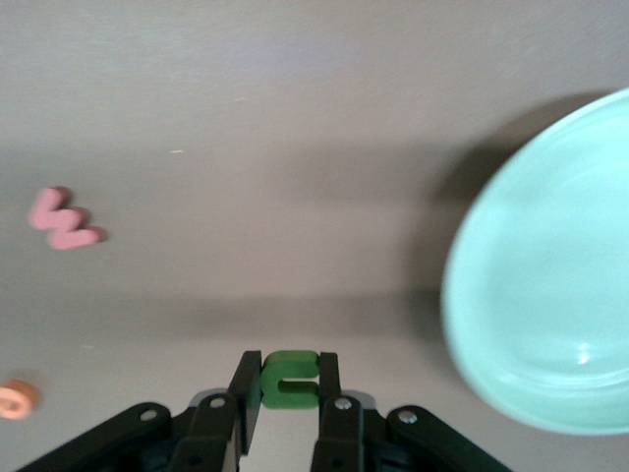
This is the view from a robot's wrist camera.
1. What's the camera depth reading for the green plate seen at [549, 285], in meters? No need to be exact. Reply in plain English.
The photo places the green plate seen at [549, 285] at a depth of 0.22 meters.
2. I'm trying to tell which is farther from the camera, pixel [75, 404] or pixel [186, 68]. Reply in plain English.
Given pixel [75, 404] and pixel [186, 68], the farther one from the lens is pixel [75, 404].
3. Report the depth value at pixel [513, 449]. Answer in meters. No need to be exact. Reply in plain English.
The distance between the lens and pixel [513, 449] is 0.26 meters.
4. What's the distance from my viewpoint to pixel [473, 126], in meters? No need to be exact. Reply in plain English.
Seen from the camera, pixel [473, 126] lies at a depth of 0.19 meters.
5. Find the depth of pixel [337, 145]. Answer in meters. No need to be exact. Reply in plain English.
Pixel [337, 145] lies at roughly 0.20 meters from the camera.
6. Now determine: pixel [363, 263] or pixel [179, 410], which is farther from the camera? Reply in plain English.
Seen from the camera, of pixel [363, 263] and pixel [179, 410] the further one is pixel [179, 410].
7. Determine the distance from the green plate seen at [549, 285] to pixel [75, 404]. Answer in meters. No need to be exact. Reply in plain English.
The distance from the green plate seen at [549, 285] to pixel [75, 404] is 0.31 meters.
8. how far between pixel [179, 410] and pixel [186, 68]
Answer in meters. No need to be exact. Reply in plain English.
The distance separating pixel [179, 410] and pixel [186, 68] is roughly 0.21 meters.
